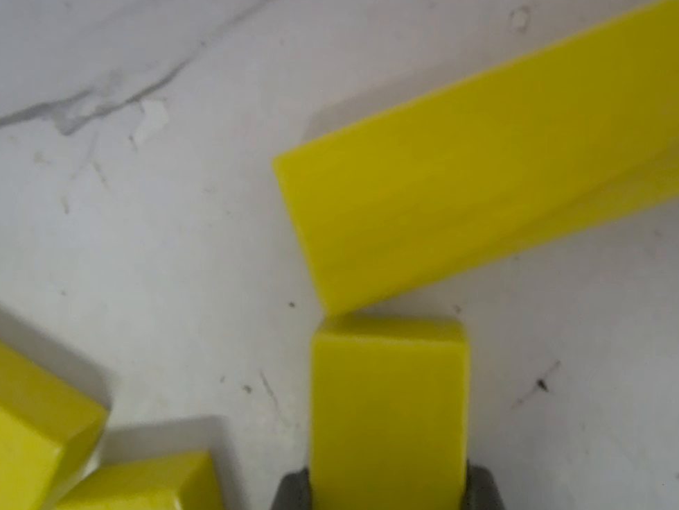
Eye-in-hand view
closer to camera (point <227, 126> vs point <495, 105>): point <495, 105>
point <443, 506> depth (from camera) (centimetres): 7.9
viewer distance to point <349, 85> (centimetres): 9.0
point <617, 98> observed depth (centimetres): 7.1
range to point <132, 182> (centimetres): 10.0
point <349, 85> distance from point <132, 182> (centimetres): 4.9
